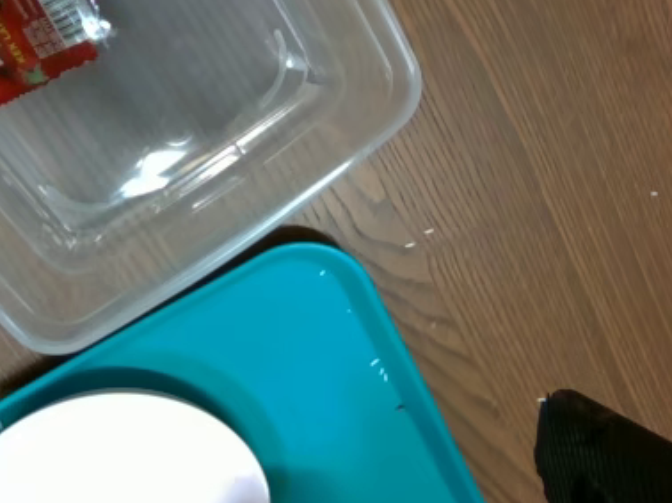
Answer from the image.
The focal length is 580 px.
Operator: To aim at the red wrapper, where should the TCP go, across and up or down? Report lengths in centimetres. Count right and down as positive.
Robot: [-10.3, -3.0]
Operator: Along the tool's pointing axis, how far past the tip is the red wrapper? Report lengths in centimetres.
Robot: 19.9
